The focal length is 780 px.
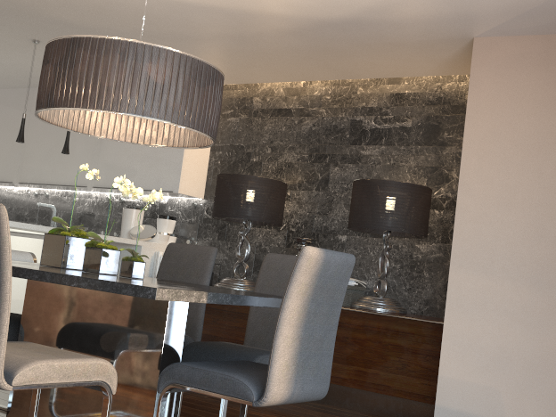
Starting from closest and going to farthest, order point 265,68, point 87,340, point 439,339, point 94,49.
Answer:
point 94,49
point 87,340
point 439,339
point 265,68

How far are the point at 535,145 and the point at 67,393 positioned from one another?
2.99 meters

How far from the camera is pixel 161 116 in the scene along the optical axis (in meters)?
3.21

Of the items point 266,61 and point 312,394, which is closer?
point 312,394

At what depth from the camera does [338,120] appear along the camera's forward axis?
658 centimetres

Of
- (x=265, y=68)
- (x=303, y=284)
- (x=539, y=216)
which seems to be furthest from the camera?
(x=265, y=68)

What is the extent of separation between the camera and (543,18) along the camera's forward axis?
445 centimetres

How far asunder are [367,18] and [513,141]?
1.18 metres

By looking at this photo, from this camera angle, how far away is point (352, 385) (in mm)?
5372

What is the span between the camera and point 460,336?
15.5 ft

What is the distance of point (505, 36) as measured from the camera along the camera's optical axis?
483 cm

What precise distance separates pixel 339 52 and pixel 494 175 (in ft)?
5.09

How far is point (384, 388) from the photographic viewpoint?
17.2 ft

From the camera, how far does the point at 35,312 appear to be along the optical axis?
3.62m

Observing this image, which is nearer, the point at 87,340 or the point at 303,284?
the point at 303,284

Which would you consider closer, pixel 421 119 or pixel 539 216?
pixel 539 216

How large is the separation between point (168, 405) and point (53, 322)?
712 millimetres

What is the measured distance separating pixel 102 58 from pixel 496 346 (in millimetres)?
2836

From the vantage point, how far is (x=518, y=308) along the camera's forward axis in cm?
457

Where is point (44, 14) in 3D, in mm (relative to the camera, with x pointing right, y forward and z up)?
(-1680, 5698, 1396)

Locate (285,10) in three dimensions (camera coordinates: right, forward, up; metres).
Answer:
(0.05, 4.91, 1.24)

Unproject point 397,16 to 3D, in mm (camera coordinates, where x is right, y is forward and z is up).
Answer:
(732, 4749, 1170)

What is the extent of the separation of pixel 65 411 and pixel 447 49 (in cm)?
338
